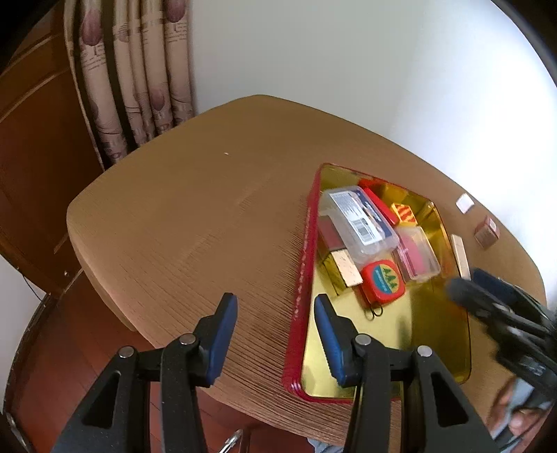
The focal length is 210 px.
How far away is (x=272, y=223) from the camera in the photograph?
0.253 meters

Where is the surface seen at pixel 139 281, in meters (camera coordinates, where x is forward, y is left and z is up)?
(0.192, 0.145, -0.048)

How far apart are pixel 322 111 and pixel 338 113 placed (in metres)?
0.047

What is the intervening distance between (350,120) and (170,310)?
591 mm

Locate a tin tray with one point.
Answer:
[303, 264]

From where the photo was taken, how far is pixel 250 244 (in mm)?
233

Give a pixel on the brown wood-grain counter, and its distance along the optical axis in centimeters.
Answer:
[195, 223], 24.2 centimeters

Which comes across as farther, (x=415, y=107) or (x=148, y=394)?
(x=415, y=107)

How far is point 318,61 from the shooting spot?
42.0 centimetres

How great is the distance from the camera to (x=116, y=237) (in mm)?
218

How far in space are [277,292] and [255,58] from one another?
0.657 metres

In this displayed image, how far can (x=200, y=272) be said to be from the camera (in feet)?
0.681

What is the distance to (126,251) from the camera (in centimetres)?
20.9

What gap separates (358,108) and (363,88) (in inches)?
2.42

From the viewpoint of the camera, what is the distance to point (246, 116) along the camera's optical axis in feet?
1.401

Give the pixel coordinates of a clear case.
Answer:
(358, 219)

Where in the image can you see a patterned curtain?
(132, 70)

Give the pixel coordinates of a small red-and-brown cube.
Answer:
[486,232]

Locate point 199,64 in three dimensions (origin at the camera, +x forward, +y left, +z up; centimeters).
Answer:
(56.2, 27.9, 62.8)

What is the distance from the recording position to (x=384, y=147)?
1.403ft

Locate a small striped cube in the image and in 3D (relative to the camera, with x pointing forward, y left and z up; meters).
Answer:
(403, 212), at (0.251, -0.172, 0.032)

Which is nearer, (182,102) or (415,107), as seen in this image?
(415,107)

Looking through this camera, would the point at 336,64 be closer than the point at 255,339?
No
